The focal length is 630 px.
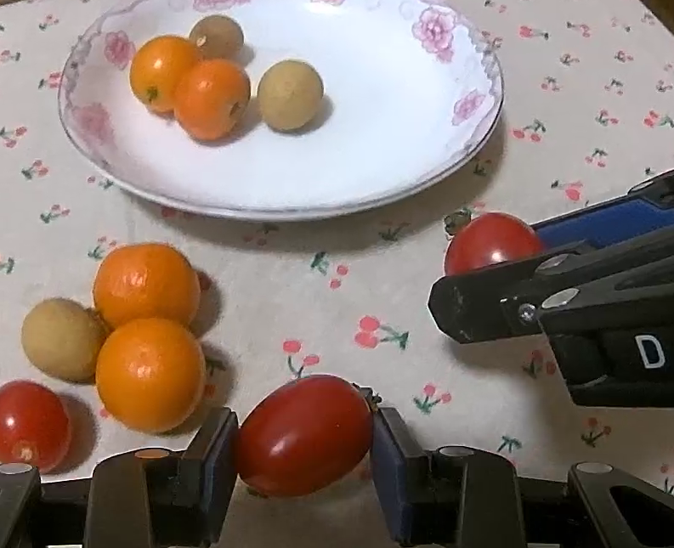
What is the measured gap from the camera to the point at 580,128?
290 millimetres

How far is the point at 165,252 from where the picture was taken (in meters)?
0.197

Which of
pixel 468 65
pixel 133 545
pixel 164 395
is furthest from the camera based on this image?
pixel 468 65

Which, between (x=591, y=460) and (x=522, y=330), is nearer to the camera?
(x=522, y=330)

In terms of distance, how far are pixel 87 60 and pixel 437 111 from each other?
15.6 centimetres

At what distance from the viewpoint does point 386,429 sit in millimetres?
135

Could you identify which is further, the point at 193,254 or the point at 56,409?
the point at 193,254

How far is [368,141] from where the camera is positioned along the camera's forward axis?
0.265 meters

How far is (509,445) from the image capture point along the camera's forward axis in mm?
195

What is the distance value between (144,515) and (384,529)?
0.110 meters

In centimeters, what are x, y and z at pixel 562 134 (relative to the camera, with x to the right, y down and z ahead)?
(10.8, -6.7, 28.6)

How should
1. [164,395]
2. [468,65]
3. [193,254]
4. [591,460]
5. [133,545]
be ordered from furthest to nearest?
[468,65] → [193,254] → [591,460] → [164,395] → [133,545]

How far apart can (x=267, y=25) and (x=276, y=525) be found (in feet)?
0.794

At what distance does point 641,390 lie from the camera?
0.301ft

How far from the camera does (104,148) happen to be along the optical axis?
0.229 m

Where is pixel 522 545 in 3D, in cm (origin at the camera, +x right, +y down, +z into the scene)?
(2.4, 3.5, 7.5)

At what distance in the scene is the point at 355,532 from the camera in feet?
0.577

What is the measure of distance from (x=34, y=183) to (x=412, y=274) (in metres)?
0.162

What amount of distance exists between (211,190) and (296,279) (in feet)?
0.166

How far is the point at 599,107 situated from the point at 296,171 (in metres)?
0.167

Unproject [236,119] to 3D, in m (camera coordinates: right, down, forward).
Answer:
(-0.041, -0.064, 0.254)

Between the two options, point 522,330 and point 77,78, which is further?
point 77,78

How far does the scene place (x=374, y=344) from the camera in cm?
21.4
